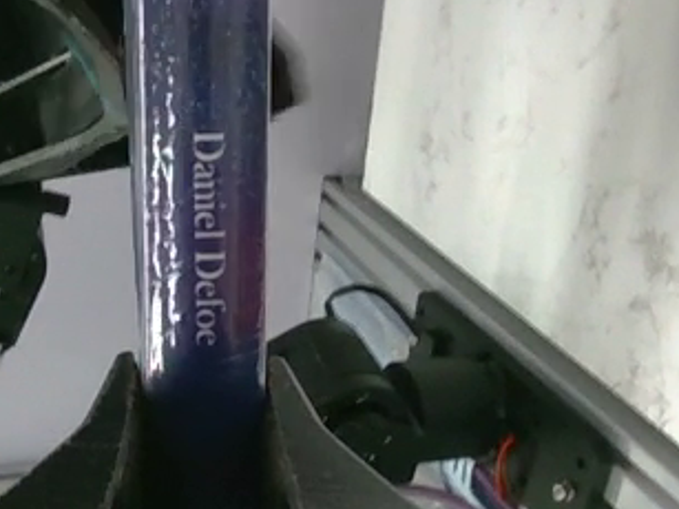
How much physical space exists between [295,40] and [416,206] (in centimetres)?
20.2

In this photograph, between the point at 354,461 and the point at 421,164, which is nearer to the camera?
the point at 354,461

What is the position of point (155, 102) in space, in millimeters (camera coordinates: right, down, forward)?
(-23, -19, 105)

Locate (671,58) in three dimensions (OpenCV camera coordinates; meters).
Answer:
(0.149, -0.089, 0.413)

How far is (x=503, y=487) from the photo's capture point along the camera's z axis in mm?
530

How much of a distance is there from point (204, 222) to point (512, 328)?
442mm

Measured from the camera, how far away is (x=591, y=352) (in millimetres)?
475

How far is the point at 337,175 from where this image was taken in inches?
31.70

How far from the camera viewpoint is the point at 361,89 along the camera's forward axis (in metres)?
0.781

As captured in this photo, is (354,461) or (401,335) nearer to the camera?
(354,461)

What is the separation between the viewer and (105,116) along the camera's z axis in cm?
19.2

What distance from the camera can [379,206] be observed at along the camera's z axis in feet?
2.331

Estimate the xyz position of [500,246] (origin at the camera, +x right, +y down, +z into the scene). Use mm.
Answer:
(97, -5, 546)

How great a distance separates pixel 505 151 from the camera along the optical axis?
1.766ft

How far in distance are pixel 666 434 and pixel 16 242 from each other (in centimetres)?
31.3

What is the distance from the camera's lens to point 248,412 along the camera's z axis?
0.117 metres

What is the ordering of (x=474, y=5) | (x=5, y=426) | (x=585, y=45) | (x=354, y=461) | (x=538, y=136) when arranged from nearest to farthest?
(x=354, y=461), (x=585, y=45), (x=538, y=136), (x=474, y=5), (x=5, y=426)

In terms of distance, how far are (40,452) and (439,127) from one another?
0.487 m

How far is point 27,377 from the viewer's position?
763 mm

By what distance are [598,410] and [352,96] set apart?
0.405m

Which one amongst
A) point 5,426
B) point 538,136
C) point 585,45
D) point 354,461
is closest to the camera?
point 354,461

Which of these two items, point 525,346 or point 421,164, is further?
point 421,164
